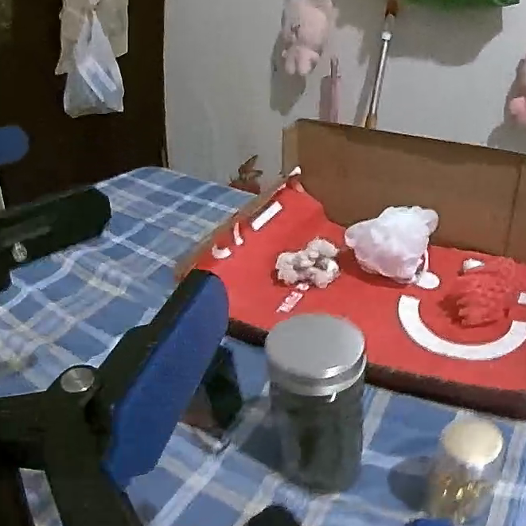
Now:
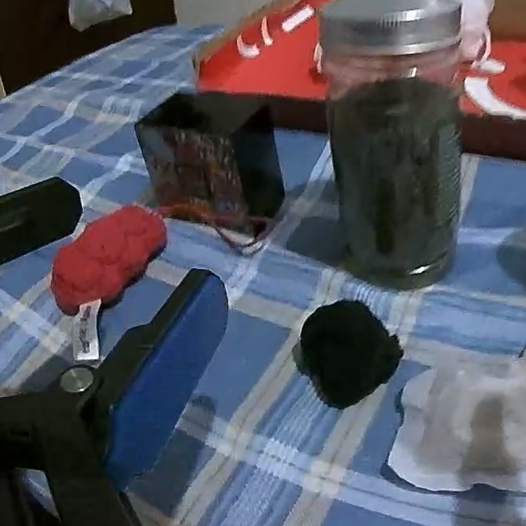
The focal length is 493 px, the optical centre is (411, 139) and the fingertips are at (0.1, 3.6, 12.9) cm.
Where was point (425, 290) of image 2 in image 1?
[333, 497]
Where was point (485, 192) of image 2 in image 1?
[389, 423]
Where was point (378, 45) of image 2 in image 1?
[306, 389]
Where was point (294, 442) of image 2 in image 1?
out of view
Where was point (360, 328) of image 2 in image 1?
out of view
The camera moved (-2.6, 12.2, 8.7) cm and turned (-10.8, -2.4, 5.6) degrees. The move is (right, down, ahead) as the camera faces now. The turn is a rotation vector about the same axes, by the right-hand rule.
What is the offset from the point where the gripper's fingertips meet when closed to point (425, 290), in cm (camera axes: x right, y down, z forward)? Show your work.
Match in image 1: (333, 497)
Lens distortion: too large to triangulate
Depth by eye ≈ 22.1 cm
Right of the camera ≈ 0.6 cm
Down from the camera ≈ 7.0 cm
Offset = (right, down, depth) − fingertips = (0.6, 7.0, 22.1) − (0.1, 3.6, 12.9) = (0.5, 3.4, 9.2) cm
Between the fingers? no
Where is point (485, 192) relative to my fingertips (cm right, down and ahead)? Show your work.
Match in image 1: (389, 423)
Lens distortion: too large to triangulate
Depth by eye ≈ 28.5 cm
Right of the camera = (x − centre x) × depth / focal length = (485 − 411) × 28.5 / 493 = 4.3 cm
Down from the camera = (y − centre y) × depth / focal length = (192 − 139) × 28.5 / 493 = 3.1 cm
Offset = (right, down, depth) − fingertips = (4.3, 3.1, 28.5) − (0.1, 3.6, 12.9) = (4.2, -0.5, 15.6) cm
Between the fingers? no
